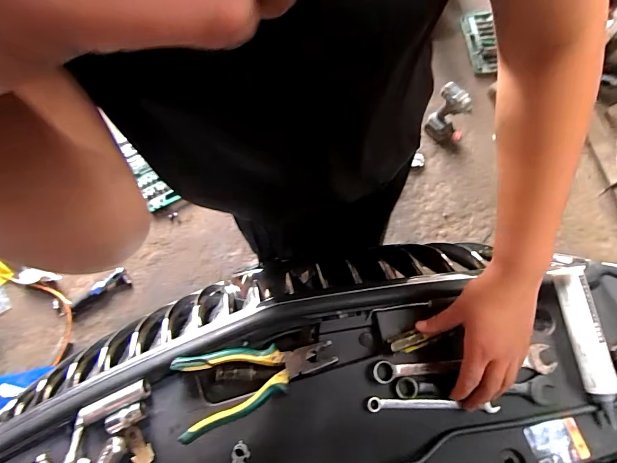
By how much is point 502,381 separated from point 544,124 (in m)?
0.261

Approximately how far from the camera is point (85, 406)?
40.9 centimetres

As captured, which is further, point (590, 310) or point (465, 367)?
point (590, 310)

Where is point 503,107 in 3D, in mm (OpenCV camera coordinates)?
(184, -116, 344)

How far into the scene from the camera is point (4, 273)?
1304 mm

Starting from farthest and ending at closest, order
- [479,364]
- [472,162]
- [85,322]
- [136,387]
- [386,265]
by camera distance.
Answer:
[472,162] → [85,322] → [386,265] → [136,387] → [479,364]

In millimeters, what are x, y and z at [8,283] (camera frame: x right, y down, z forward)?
(-1147, 202, 1333)

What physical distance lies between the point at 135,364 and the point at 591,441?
1.836 feet

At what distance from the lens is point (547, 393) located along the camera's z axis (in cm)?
43.0

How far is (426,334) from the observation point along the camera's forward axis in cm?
42.5

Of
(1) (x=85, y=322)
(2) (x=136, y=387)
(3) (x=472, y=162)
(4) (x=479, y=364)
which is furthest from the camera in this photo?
(3) (x=472, y=162)

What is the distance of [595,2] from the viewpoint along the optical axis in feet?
0.914

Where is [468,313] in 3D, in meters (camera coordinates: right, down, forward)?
(0.170, 0.088, 0.381)

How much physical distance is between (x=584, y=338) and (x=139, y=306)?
1.261 metres

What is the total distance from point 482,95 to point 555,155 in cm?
140.4

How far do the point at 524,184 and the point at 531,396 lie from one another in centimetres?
26.2

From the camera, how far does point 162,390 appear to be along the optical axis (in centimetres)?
42.4

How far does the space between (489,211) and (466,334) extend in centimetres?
119.4

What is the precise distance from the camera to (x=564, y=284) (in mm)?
436

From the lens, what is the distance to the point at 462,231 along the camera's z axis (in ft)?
4.628

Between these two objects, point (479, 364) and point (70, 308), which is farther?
point (70, 308)

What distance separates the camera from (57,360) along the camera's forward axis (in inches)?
49.27

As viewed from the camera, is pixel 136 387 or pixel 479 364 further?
pixel 136 387
